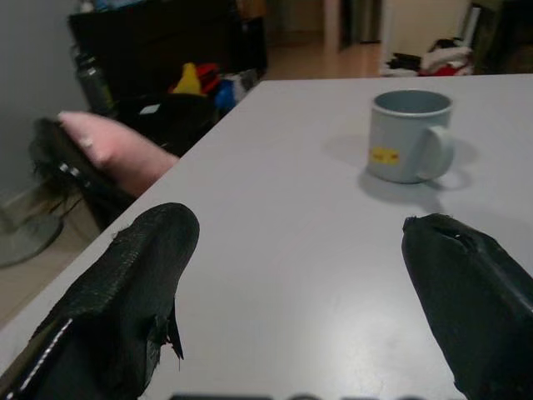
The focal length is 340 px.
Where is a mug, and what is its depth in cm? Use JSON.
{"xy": [411, 142], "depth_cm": 33.7}
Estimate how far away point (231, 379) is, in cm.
21.4
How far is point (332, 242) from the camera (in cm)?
30.8
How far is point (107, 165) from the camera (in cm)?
69.5
